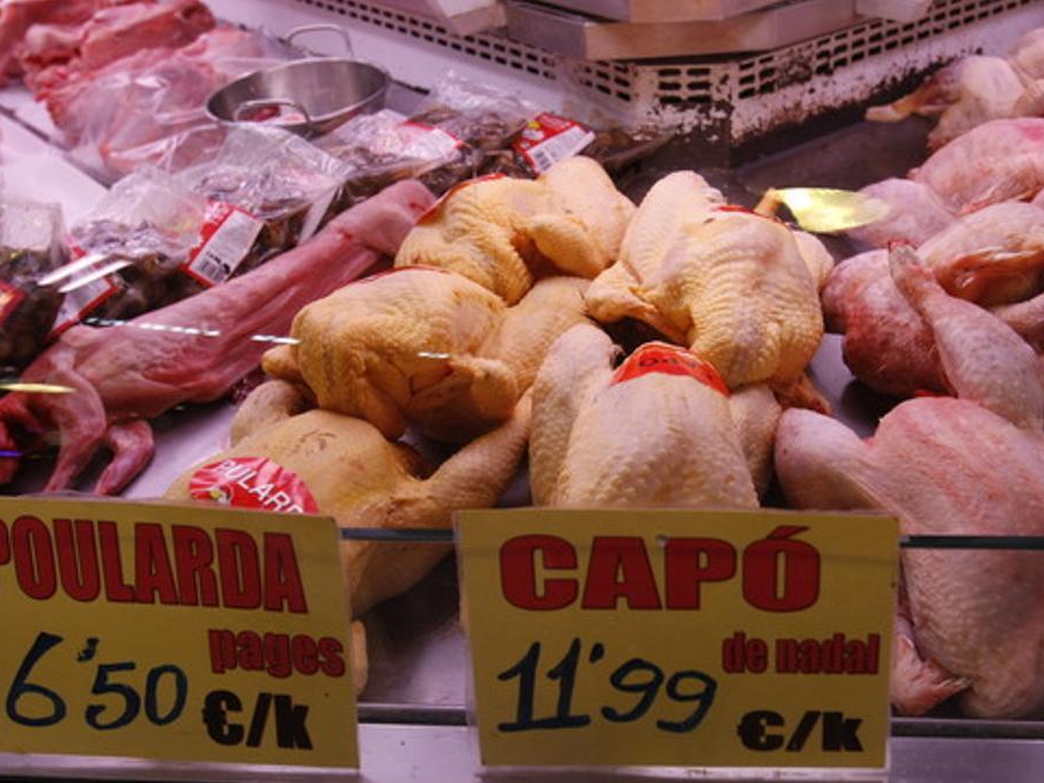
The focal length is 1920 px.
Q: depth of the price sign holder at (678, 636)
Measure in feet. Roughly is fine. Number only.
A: 3
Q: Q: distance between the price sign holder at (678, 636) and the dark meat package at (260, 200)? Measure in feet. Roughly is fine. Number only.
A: 2
